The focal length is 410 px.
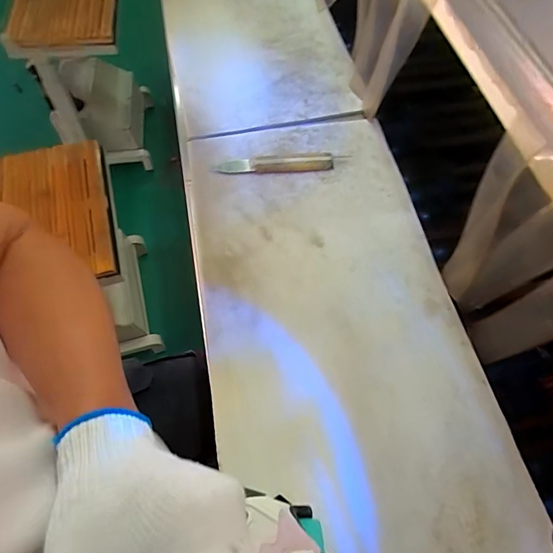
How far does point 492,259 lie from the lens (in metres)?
0.428

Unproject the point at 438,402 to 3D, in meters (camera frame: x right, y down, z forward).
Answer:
(0.174, 0.135, 0.441)

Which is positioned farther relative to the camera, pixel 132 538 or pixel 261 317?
pixel 261 317

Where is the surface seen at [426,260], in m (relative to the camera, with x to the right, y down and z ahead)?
(0.193, -0.020, 0.526)

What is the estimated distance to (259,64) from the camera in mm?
706

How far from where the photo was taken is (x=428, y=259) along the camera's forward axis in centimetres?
52.8

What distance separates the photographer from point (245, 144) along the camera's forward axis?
618 millimetres

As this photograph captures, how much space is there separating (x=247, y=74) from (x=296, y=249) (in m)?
0.353

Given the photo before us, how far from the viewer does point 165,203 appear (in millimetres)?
1735

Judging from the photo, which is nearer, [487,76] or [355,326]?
[487,76]

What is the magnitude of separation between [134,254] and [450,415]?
1141 mm

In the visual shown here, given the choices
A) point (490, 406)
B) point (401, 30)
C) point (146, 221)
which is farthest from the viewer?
point (146, 221)

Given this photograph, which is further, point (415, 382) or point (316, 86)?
point (316, 86)

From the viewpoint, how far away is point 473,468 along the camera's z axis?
414 millimetres

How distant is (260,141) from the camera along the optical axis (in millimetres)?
622

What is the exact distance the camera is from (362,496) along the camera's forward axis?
41.1 centimetres

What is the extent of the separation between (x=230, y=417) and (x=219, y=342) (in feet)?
0.281

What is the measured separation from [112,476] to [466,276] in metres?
0.419

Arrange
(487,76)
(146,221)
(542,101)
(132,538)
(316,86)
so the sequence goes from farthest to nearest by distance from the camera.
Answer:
(146,221) > (316,86) > (487,76) > (542,101) > (132,538)

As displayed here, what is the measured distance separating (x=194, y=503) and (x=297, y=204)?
1.420 ft

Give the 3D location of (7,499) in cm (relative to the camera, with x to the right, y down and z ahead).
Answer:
(-14.3, 11.9, 21.8)

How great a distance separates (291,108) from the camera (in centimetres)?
65.5

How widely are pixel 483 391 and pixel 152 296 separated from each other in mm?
1178
